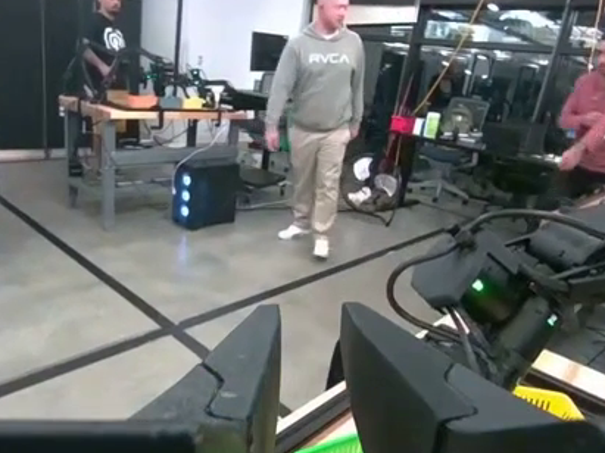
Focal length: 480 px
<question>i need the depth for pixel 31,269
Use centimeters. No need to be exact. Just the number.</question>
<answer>269</answer>
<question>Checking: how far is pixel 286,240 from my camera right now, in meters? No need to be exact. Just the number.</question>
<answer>3.78</answer>
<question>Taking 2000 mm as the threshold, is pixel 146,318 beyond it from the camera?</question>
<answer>yes</answer>
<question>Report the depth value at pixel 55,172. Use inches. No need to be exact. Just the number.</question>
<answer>184</answer>
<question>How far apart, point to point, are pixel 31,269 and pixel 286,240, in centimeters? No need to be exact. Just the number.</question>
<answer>183</answer>
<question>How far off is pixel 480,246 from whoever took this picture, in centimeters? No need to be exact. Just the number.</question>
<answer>39</answer>
